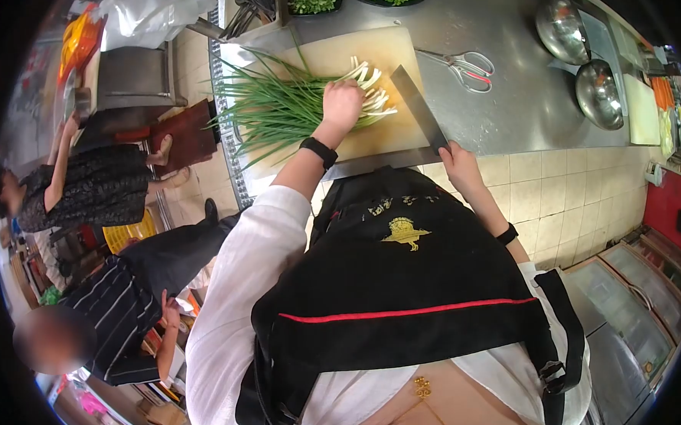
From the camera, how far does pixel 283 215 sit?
1.062ft

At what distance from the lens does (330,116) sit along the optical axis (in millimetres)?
403

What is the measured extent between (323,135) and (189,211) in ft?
4.888

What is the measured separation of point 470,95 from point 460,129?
0.091 m

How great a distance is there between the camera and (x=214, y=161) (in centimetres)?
137.1

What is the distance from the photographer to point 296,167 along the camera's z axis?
0.369m

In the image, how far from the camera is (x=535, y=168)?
1050 mm

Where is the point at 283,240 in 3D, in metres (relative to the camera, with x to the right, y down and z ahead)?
(-0.075, 0.036, 0.298)

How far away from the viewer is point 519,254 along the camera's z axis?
325 millimetres

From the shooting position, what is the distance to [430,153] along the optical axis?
19.67 inches

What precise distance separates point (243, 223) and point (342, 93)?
0.278m

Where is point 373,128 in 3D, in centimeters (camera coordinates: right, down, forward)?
(7.1, -18.4, 48.7)

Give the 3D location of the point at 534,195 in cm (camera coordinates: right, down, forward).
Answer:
(123.6, -10.7, 111.0)

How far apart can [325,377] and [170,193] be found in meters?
1.838

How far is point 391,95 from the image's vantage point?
0.454 m

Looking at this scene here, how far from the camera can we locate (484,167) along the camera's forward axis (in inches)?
44.68

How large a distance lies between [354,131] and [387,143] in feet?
0.250
